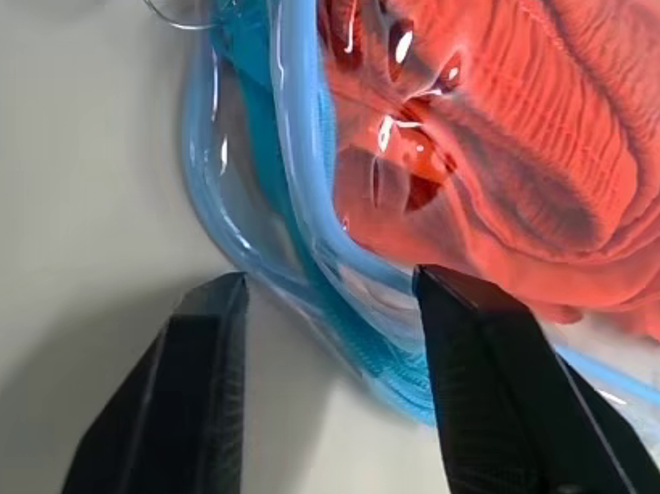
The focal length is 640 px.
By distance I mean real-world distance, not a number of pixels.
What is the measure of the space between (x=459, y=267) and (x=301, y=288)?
3.3 cm

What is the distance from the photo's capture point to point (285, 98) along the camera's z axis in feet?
0.310

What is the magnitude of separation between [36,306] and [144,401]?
0.152 feet

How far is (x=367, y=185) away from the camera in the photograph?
11.5cm

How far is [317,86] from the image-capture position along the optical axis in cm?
9.5

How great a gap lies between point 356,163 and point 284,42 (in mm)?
27

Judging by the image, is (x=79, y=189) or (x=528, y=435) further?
(x=79, y=189)

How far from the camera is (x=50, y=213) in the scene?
0.108m

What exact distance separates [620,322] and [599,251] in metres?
0.029

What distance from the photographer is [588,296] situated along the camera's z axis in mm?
148

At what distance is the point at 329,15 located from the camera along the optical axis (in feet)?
0.352

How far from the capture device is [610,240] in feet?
0.472

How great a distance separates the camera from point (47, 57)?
114 millimetres

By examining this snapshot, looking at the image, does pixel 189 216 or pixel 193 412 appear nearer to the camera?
pixel 193 412

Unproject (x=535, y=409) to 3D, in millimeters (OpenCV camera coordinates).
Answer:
(21, 17, 66)

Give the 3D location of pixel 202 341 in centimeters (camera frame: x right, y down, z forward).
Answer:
(-1.5, 1.1, 7.3)

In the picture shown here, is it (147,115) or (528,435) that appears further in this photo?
(147,115)

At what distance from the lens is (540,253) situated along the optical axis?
13.7 centimetres

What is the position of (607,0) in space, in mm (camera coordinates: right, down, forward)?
(61, -54, 140)
